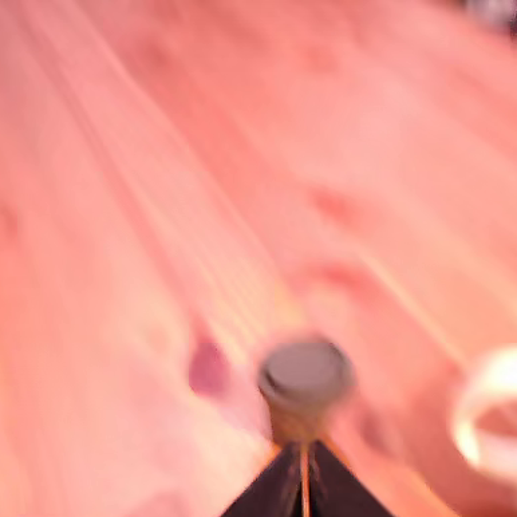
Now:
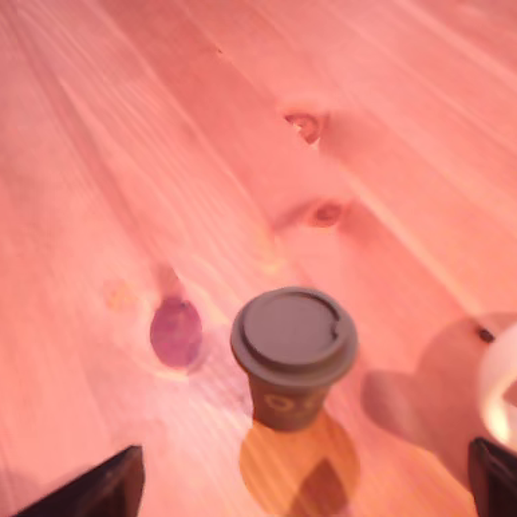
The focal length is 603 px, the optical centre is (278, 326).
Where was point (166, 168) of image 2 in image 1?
[202, 234]
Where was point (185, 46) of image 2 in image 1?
[221, 133]
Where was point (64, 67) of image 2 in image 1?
[119, 149]
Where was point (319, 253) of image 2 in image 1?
[329, 309]
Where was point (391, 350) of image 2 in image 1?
[388, 391]
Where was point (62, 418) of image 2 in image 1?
[112, 435]
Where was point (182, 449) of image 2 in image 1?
[210, 464]
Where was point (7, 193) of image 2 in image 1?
[70, 252]
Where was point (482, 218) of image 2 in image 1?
[471, 284]
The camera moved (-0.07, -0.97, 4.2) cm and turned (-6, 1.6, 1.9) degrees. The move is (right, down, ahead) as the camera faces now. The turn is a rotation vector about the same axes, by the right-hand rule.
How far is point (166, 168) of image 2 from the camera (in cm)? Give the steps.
Same point in image 1: (202, 234)
Lens distortion: small
Corrected for the turn = (202, 234) rotated by (6, -1.6, -1.9) degrees = (179, 171)
Parallax in x = 179 - 166 = 13 px
Pixels from centre = 179 - 278 = -99 px
Depth = (focal length × move right - pixels from centre × move ahead) / parallax = (603 × (-0.07) - (-99) × 4.2) / 13 = (-42.21 - (-415.8)) / 13 = 373.59 / 13 = 28.7 cm
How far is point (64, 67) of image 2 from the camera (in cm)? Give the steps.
Same point in image 1: (119, 149)
Lens distortion: small
Corrected for the turn = (119, 149) rotated by (6, -1.6, -1.9) degrees = (87, 82)
Parallax in x = 87 - 64 = 23 px
Pixels from centre = 87 - 278 = -191 px
Depth = (focal length × move right - pixels from centre × move ahead) / parallax = (603 × (-0.07) - (-191) × 4.2) / 23 = (-42.21 - (-802.2)) / 23 = 759.99 / 23 = 33.0 cm
